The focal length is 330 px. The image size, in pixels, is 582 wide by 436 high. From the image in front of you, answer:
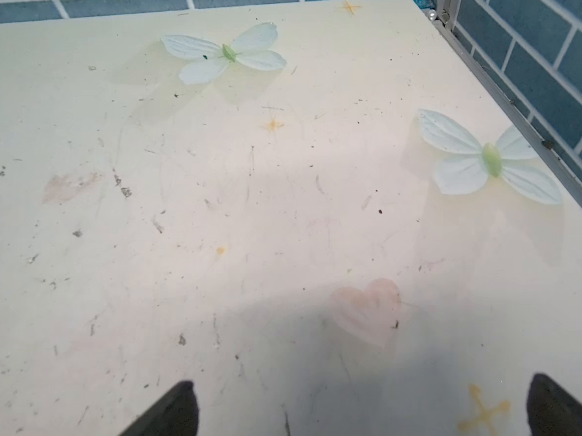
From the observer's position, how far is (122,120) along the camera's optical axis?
0.273m

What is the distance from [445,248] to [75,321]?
195mm

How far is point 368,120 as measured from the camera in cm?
25.2

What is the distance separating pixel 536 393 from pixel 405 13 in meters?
0.383

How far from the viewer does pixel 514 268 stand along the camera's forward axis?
0.566 ft

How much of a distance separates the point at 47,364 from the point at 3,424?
2.2cm

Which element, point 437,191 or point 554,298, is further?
point 437,191

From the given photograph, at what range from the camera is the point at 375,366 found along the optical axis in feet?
0.509

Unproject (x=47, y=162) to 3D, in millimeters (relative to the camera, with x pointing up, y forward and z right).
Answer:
(36, 253, -156)

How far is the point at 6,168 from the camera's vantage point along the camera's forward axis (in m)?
0.253

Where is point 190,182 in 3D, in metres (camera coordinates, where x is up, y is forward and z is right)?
(0.022, 0.232, -0.063)

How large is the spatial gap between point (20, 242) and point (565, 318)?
0.299 metres

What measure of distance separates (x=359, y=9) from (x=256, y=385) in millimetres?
369

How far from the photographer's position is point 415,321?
0.536 ft

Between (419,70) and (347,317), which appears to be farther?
(419,70)

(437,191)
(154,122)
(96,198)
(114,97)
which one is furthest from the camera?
(114,97)

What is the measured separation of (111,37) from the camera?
345 millimetres

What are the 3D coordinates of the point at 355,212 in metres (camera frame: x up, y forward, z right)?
(0.003, 0.205, 0.042)

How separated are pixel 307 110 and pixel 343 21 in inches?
5.89

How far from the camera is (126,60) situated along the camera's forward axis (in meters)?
0.321

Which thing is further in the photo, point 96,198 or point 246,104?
point 246,104

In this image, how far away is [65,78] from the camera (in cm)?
31.0

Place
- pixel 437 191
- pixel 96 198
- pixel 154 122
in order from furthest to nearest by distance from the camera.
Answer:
pixel 154 122
pixel 96 198
pixel 437 191
